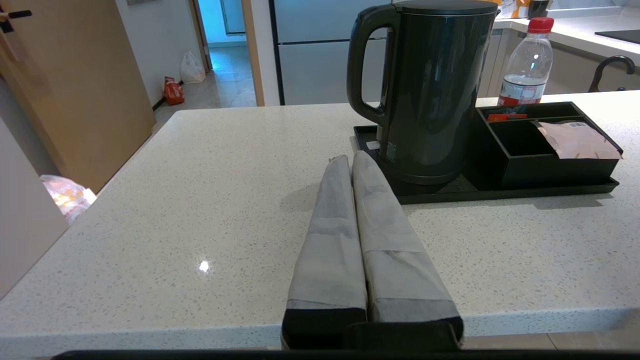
Is the gap between the camera and the tall black kettle located at (430, 90) smaller than 0.27 meters? True or false?
Answer:
False.
What's nearer the camera in this picture, the spot at pixel (269, 69) or the black tray located at (549, 193)?
Answer:
The black tray located at (549, 193).
Distance between the pale-pink sachet located at (577, 143) and the tall black kettle located at (430, 90) please
Round it.
Answer:
Approx. 0.23 meters.
Given the spot at pixel (601, 184) and the spot at pixel (580, 84), return the one closer to the camera.
Answer:
The spot at pixel (601, 184).
From the camera's point of view, which is nearer: the spot at pixel (87, 134) or the pale-pink sachet located at (577, 143)?
Answer:
The pale-pink sachet located at (577, 143).
When you look at this picture and think about how far things are from the camera, which would you say is nearer, the spot at pixel (529, 186) or the spot at pixel (135, 18)?
Answer:
The spot at pixel (529, 186).
